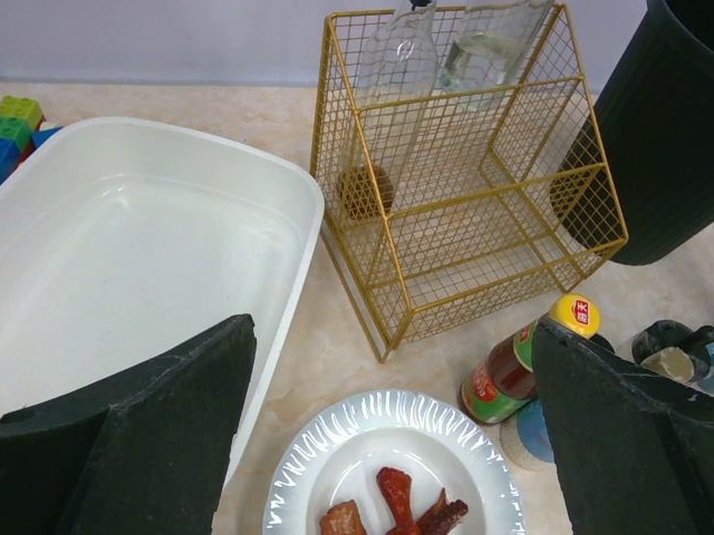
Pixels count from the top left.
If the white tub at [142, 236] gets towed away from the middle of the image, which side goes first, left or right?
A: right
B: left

B

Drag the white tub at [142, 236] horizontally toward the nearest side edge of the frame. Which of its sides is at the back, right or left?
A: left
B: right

B

